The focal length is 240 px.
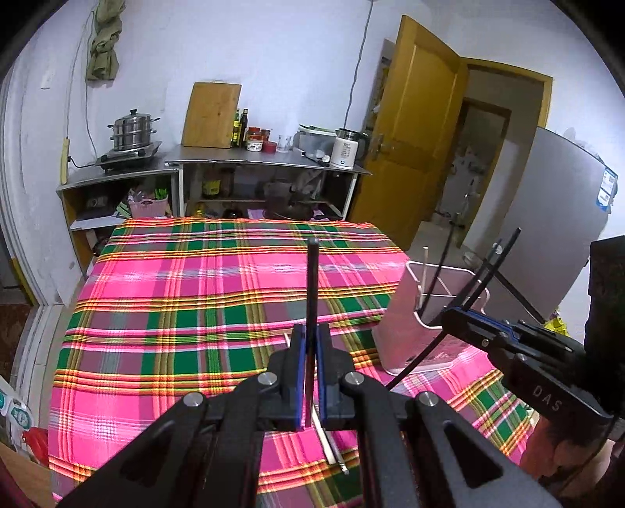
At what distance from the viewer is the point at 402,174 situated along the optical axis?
5.248 feet

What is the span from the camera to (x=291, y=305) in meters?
0.390

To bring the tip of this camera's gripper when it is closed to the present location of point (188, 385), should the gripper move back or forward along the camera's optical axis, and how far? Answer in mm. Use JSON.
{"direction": "forward", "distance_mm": 114}

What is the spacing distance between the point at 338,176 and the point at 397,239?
80.1cm

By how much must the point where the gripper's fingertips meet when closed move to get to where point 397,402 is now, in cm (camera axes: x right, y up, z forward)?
(3.0, -1.0, -6.2)

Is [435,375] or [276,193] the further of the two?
[276,193]

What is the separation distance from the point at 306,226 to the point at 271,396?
0.588 m

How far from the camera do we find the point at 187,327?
311 millimetres

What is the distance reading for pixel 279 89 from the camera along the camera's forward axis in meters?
1.247

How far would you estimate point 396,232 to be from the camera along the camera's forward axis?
6.492 ft

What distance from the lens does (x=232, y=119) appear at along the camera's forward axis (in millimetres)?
1219

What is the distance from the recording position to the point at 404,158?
1.517 metres

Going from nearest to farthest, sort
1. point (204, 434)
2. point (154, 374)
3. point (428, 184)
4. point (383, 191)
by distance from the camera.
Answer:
point (204, 434), point (154, 374), point (383, 191), point (428, 184)

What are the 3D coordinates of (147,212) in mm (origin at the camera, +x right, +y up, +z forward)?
(-807, 283, 988)

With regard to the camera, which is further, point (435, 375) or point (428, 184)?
point (428, 184)

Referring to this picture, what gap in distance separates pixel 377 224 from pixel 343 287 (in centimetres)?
150.5

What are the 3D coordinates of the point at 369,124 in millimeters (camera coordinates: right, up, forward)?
(445, 1056, 1494)

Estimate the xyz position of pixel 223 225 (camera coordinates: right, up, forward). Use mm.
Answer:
(-208, 105, 557)

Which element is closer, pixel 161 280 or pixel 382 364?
pixel 382 364

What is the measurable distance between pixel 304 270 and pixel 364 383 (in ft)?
1.306

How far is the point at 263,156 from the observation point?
1238 millimetres

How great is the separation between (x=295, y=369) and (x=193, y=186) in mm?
1506

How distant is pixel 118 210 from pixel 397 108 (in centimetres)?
176.6

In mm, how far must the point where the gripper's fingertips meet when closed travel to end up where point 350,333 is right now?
260

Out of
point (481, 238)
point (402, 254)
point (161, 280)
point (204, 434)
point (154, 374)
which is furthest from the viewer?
point (481, 238)

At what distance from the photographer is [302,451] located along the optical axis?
0.694ft

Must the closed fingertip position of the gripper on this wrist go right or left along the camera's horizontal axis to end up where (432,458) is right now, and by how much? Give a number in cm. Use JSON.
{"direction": "right", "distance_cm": 3.4}
